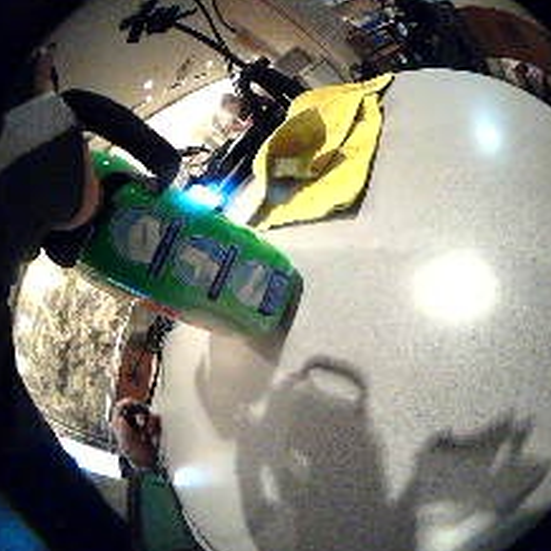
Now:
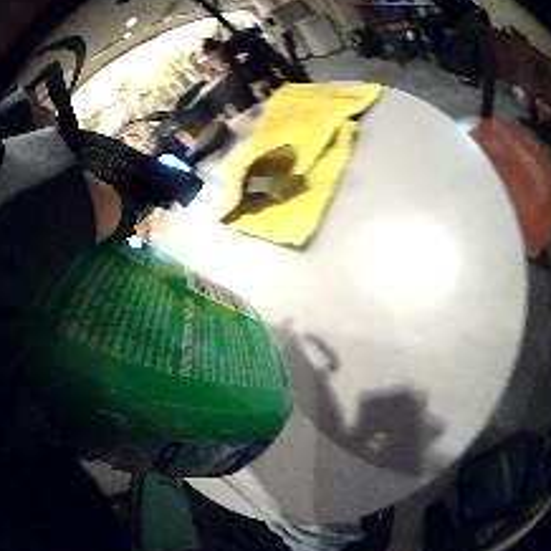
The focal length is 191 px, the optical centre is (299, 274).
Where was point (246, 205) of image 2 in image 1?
[274, 198]
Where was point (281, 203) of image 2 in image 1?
[317, 180]
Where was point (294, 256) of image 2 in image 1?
[341, 227]
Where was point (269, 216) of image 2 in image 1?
[305, 197]
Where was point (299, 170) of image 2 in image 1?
[331, 146]
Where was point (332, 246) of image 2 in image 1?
[392, 196]
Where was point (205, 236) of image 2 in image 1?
hidden
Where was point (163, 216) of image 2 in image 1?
hidden
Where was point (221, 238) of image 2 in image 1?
hidden
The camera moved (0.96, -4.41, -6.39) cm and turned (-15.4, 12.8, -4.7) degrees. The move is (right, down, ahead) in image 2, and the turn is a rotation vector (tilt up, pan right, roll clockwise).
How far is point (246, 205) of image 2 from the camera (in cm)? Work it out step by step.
In image 1: (274, 198)
Lens distortion: small
With the camera's turn undone = (274, 198) rotated by (15.4, -12.8, 4.7) degrees = (230, 118)
Disparity in y = 118 - 205 = -87 px
Pixels from centre = 118 - 274 = -156 px
Depth = (focal length * move down - pixels from centre * move ahead) / disparity = (191 * (-4.41) - (-156) * (-6.39)) / (-87) = (-842.31 - 996.84) / (-87) = -1839.15 / (-87) = 21.1 cm
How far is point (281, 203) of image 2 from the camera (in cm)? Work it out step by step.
In image 1: (317, 180)
Lens distortion: too large to triangulate
Depth: about 19.3 cm
